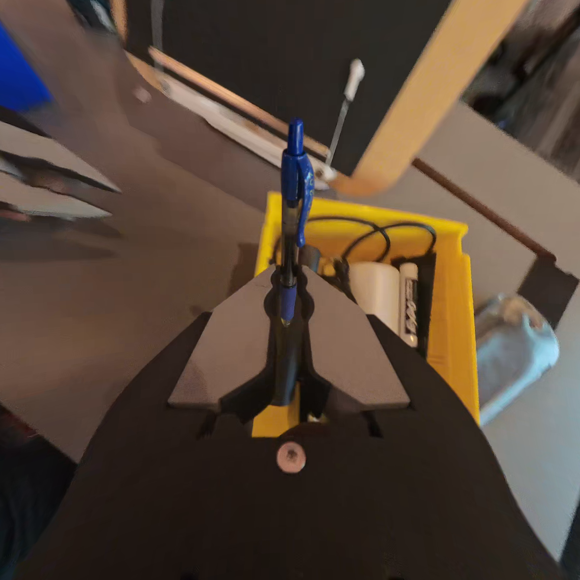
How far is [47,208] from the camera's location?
211mm

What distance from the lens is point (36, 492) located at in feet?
1.139

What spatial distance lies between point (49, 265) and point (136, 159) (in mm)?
177

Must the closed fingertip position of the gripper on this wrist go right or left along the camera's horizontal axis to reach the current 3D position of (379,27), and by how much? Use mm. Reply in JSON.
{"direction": "right", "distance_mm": 73}

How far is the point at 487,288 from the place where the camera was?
36.3 centimetres

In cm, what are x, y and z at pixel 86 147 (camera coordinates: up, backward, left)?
(19.4, -33.3, 27.8)

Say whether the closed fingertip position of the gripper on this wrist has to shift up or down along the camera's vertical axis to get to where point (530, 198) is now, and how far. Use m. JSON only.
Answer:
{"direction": "up", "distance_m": 0.138}

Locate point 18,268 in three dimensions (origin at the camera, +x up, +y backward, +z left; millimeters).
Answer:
(26, -291, 324)

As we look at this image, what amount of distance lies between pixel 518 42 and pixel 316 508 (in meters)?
2.769

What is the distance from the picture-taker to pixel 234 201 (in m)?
0.344

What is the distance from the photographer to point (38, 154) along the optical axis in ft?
0.694

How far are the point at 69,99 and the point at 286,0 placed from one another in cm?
34.1

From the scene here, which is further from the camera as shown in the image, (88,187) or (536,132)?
(536,132)

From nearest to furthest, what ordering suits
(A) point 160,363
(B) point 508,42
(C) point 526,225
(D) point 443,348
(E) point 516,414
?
1. (A) point 160,363
2. (D) point 443,348
3. (E) point 516,414
4. (C) point 526,225
5. (B) point 508,42

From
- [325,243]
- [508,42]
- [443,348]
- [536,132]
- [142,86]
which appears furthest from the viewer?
[508,42]

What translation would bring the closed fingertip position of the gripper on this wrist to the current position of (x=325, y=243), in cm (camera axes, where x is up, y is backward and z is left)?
(4.4, -15.5, -4.6)

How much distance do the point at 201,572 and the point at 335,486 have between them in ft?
0.080

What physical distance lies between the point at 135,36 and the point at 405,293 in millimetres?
397

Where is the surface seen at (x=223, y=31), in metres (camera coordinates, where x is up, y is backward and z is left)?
(0.243, -0.229, 0.062)

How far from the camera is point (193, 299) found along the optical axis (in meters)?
0.310

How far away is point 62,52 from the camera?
358 mm

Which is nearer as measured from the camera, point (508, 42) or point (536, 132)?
point (536, 132)

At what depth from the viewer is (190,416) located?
0.200 feet

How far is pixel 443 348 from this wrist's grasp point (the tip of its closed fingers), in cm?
20.6

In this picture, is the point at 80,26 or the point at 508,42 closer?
the point at 80,26

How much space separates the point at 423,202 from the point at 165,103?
42.1cm

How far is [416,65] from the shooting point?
202mm
